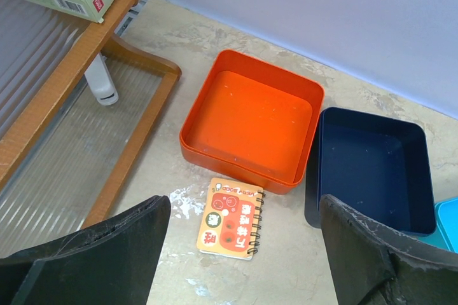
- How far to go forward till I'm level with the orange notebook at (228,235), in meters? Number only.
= 0.094
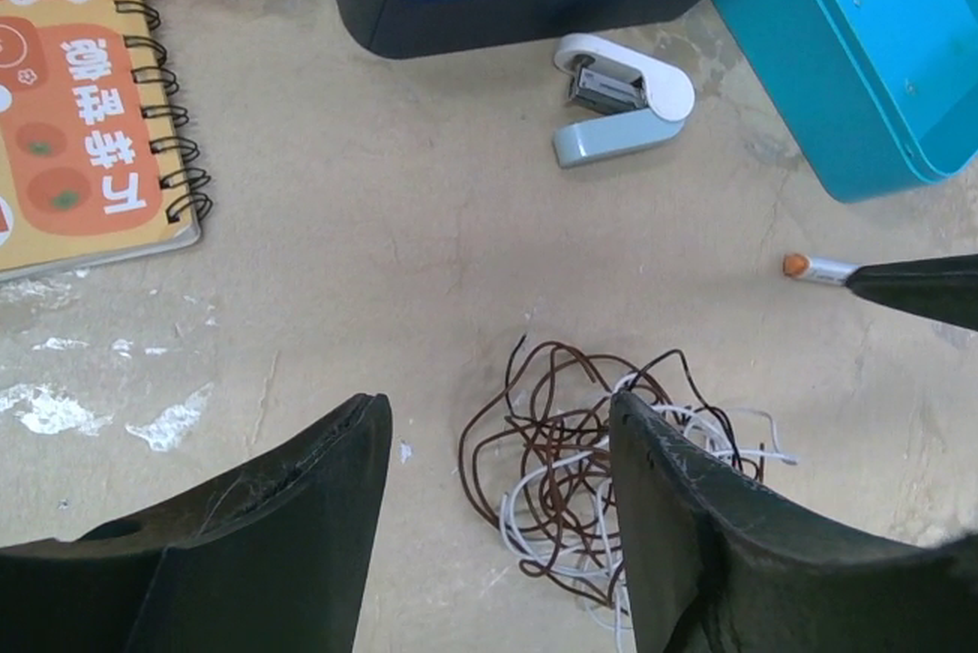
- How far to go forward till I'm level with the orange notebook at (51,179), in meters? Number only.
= 0.094
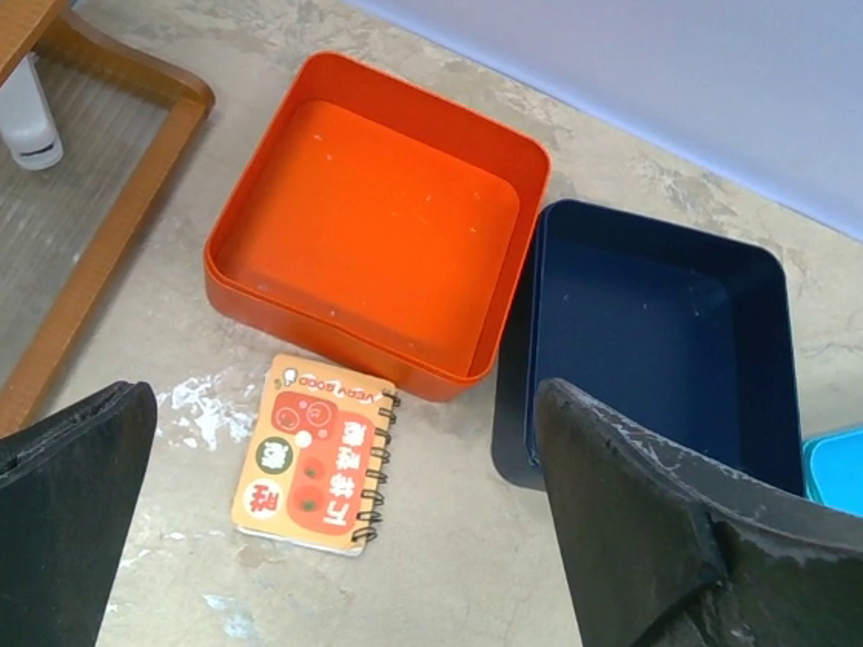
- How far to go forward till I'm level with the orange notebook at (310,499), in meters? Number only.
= 0.087
